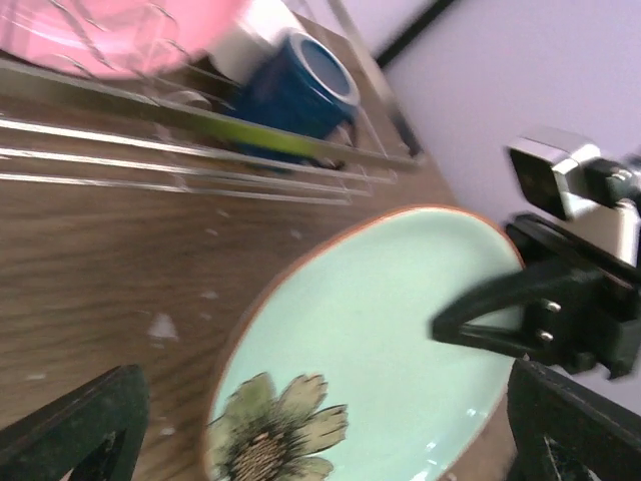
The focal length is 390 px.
**Would shoving the dish rack at pixel (161, 117) rightward bring it closer to the middle of the picture?**
Yes

**To look directly at the dish rack at pixel (161, 117), should a person sharing the camera's viewpoint turn right or left?**
Left

